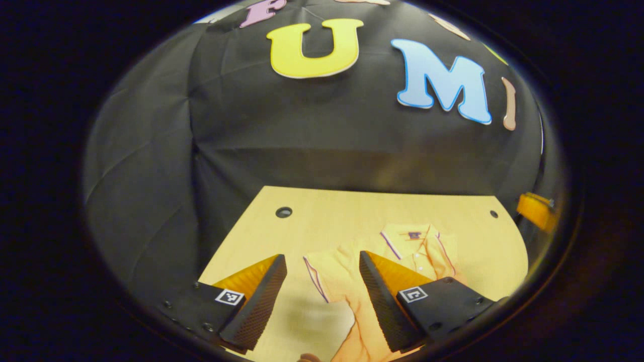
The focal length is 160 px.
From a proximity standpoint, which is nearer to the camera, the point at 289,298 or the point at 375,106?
the point at 289,298

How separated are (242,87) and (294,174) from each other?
0.438m

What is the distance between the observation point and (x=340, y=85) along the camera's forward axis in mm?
399

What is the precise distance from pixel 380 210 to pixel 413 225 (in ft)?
0.410

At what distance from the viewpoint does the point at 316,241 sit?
41.4 centimetres

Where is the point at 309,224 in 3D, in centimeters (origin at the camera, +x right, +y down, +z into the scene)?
(-3.9, 13.7, 46.7)

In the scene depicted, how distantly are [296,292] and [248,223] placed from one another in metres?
0.293

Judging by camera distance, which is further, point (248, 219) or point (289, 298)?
point (248, 219)

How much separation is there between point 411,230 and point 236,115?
2.452 ft

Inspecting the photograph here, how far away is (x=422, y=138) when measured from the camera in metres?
0.408

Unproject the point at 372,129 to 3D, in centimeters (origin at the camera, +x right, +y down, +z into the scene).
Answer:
(14.9, -19.0, 44.6)

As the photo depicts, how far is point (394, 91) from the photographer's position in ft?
1.202

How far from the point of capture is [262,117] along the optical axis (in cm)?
49.2

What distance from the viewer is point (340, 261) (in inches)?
13.86

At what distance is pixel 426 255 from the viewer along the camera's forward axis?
0.315m

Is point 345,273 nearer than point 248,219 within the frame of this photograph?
Yes

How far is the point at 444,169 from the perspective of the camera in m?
0.444
